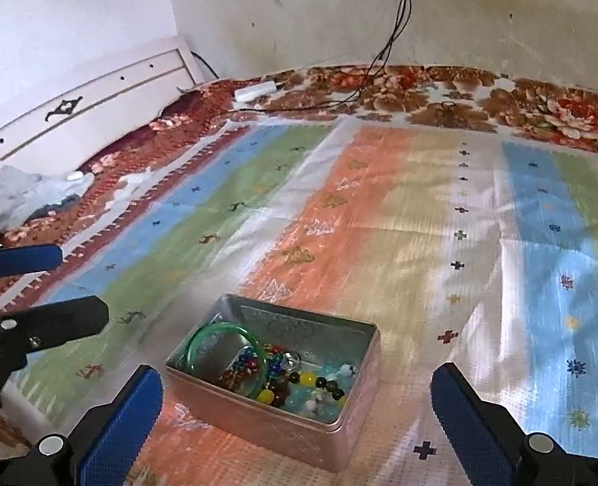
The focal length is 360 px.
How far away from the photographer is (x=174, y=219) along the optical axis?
0.572 m

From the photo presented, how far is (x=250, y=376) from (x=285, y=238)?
220mm

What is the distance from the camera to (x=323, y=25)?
1051 mm

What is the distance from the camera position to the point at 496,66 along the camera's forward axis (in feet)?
2.882

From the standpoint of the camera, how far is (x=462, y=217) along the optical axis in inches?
18.05

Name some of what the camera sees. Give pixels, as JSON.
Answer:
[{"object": "green bangle", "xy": [225, 346]}]

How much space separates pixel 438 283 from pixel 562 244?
19.7 centimetres

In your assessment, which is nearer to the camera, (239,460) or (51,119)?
(239,460)

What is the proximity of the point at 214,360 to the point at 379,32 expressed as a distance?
1.087 meters

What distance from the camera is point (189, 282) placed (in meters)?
0.426

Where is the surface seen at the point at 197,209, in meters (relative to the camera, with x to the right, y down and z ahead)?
(-0.168, -0.057, 0.584)

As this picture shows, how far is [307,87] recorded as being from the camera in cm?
108.9

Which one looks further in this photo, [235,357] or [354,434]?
[235,357]

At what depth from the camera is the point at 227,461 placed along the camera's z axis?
0.768ft

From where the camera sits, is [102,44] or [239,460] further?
[102,44]

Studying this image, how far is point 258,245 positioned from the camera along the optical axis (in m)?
0.474

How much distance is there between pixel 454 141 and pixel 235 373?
636mm

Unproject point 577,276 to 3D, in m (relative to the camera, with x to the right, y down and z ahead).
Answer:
(0.331, 0.031, 0.334)
